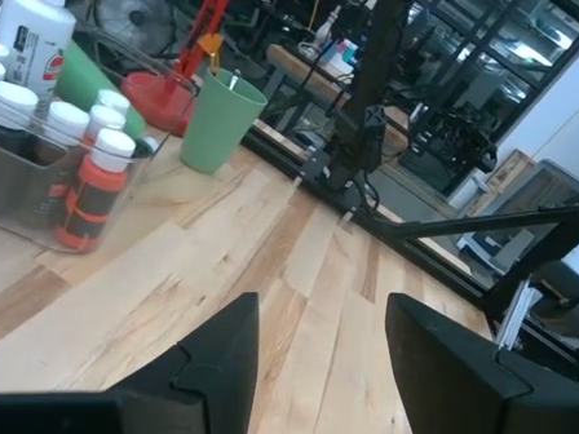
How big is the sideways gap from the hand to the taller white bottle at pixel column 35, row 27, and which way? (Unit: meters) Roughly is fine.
Left by 0.21 meters
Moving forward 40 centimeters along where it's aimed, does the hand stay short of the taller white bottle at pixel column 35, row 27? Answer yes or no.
No
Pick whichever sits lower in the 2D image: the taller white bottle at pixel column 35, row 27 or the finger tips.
The finger tips
